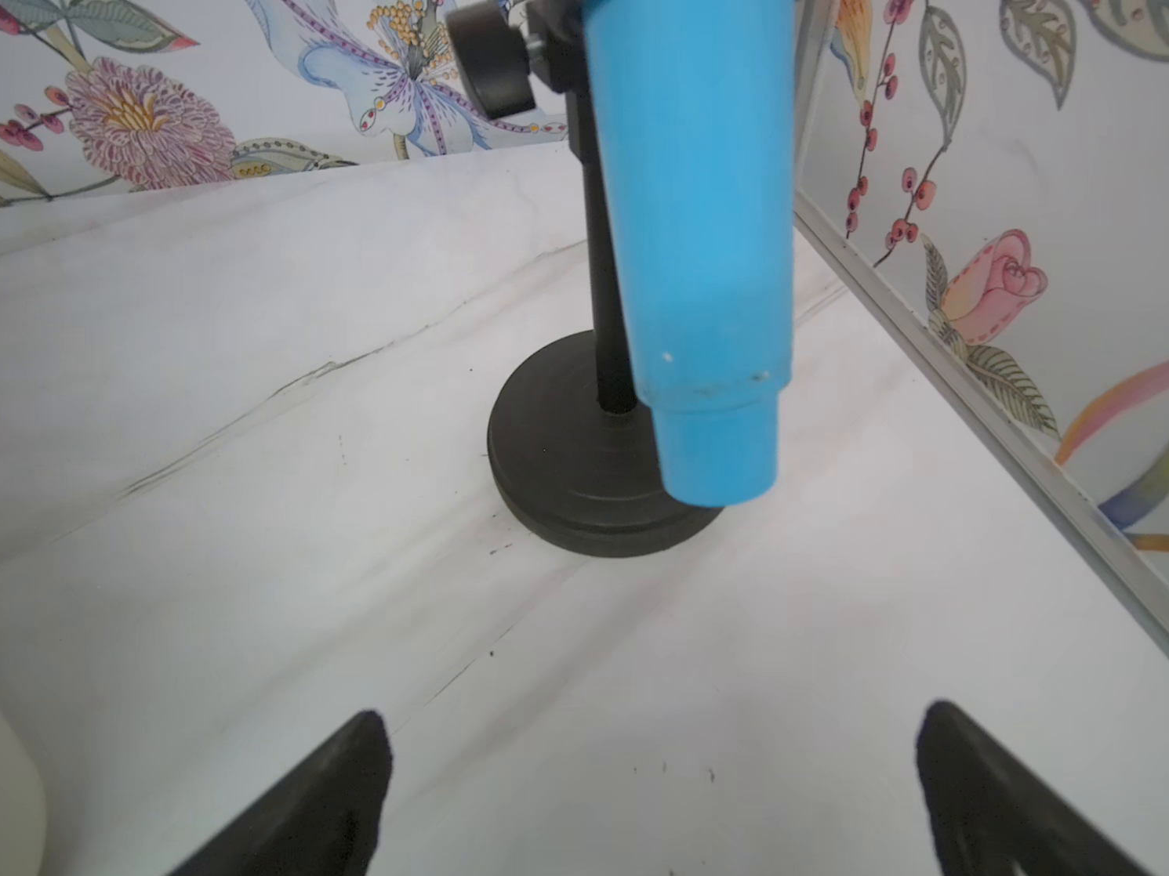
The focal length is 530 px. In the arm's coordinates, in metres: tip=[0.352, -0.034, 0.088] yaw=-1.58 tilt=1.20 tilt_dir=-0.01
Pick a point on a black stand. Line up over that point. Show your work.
Black stand: at (575, 468)
Going straight down, the gripper lands at: (644, 828)
Gap right in the picture: about -0.028 m
Gap up in the picture: about 0.107 m
Picture right, in the arm's axes = (cos(yaw), sin(yaw)) = (cos(-1.58), sin(-1.58)) = (-0.009, -1.000)
Picture up, in the arm's axes = (-sin(yaw), cos(yaw)) = (1.000, -0.009)
Move = gap right * picture right + gap up * picture up = -0.028 * (-0.009, -1.000) + 0.107 * (1.000, -0.009) = (0.107, 0.027) m
New position = tip + move = (0.352, -0.034) + (0.107, 0.027) = (0.459, -0.007) m
Distance to move = sqrt(0.107^2 + 0.027^2) = 0.110 m
Lined up before moving (within 0.02 m)? 0.110 >= 0.02, so no
